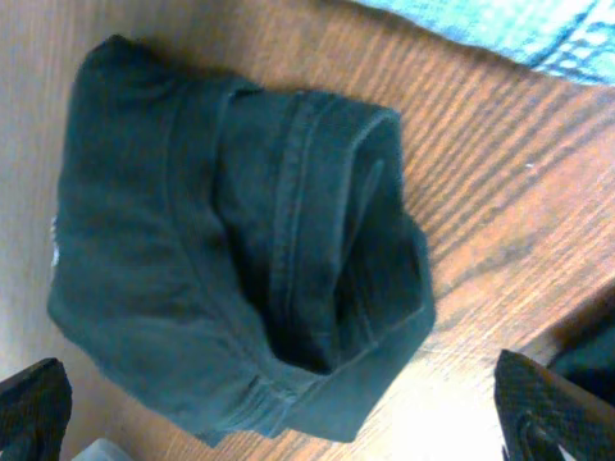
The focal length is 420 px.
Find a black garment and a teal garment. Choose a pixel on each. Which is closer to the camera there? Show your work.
Black garment: at (241, 300), depth ≈ 13.6 cm
Teal garment: at (586, 40), depth ≈ 7.9 cm
Compare the depths: 7.9 < 13.6
Closer: teal garment
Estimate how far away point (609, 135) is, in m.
0.104
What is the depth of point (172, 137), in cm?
13.5
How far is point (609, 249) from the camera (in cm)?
11.3
